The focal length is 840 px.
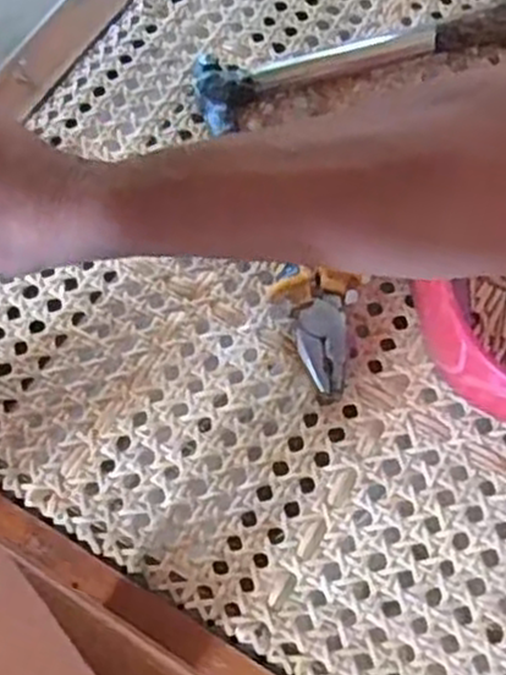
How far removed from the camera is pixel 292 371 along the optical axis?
451 mm

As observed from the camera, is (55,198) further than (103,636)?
Yes

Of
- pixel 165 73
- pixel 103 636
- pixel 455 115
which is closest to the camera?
pixel 103 636

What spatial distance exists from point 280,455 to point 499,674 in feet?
0.47

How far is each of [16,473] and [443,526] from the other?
21.4cm

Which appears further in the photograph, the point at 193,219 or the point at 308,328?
the point at 308,328

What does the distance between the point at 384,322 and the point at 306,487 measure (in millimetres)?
103

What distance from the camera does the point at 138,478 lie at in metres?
0.42

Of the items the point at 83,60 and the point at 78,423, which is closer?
the point at 78,423

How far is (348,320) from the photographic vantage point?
1.531ft

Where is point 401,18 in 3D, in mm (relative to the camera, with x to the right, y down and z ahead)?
(95, -206, 558)

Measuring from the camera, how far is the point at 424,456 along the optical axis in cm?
43.9

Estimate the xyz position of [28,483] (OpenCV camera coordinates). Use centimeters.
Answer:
(-11.3, 7.3, 41.6)

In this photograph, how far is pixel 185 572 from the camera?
15.92 inches

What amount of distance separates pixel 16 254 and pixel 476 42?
33.7 centimetres

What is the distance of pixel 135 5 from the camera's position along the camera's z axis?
1.815 ft

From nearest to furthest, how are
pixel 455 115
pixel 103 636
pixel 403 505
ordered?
pixel 103 636, pixel 455 115, pixel 403 505

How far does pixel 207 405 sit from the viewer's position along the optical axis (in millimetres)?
441

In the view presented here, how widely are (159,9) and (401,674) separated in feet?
1.39

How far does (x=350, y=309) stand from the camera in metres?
0.47

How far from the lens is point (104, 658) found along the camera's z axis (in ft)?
0.47

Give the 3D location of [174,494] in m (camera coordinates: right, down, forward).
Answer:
(-0.040, 0.078, 0.419)

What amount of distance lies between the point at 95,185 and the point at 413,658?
10.19 inches
